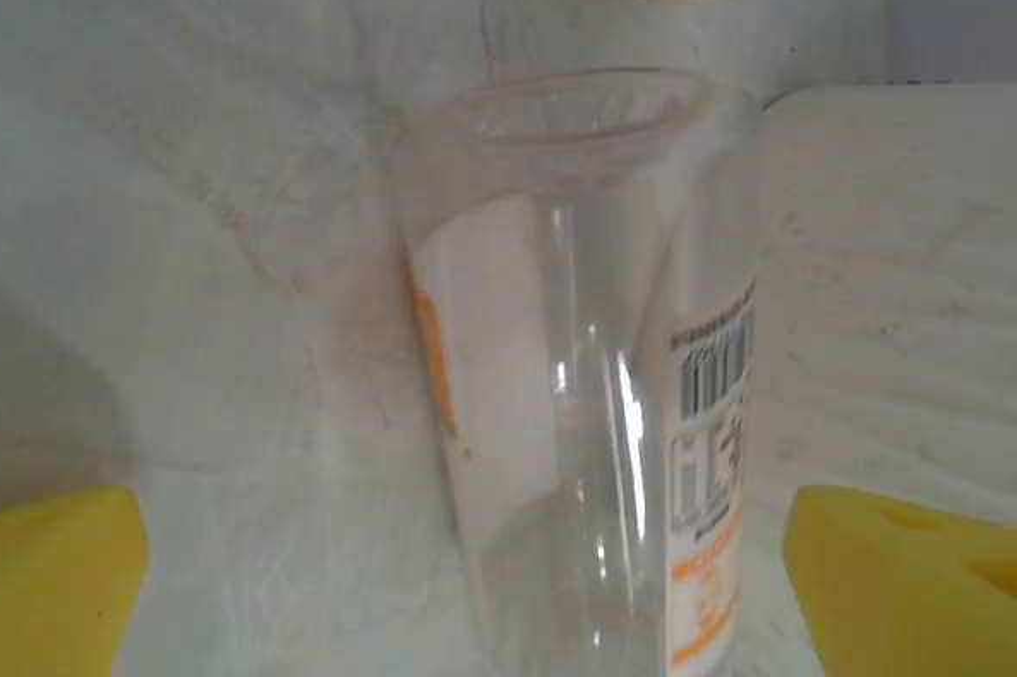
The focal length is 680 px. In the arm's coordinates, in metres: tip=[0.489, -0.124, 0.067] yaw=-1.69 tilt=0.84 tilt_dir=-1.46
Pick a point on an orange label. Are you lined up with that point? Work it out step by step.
Orange label: at (427, 312)
Spot straight below the gripper: (293, 425)
Error right in the image ≈ 0.021 m
Error up in the image ≈ 0.019 m
Image right, in the arm's axes = (cos(yaw), sin(yaw)) = (cos(-1.69), sin(-1.69)) = (-0.119, -0.993)
Image up, in the arm's axes = (-sin(yaw), cos(yaw)) = (0.993, -0.119)
Move = error right × image right + error up × image up = 0.021 × (-0.119, -0.993) + 0.019 × (0.993, -0.119) = (0.016, -0.023) m
Target = tip + move = (0.489, -0.124) + (0.016, -0.023) = (0.505, -0.147) m
Distance to move = √(0.016² + (-0.023)²) = 0.028 m
Lined up (within 0.02 m)? 0.028 ≥ 0.02, so no
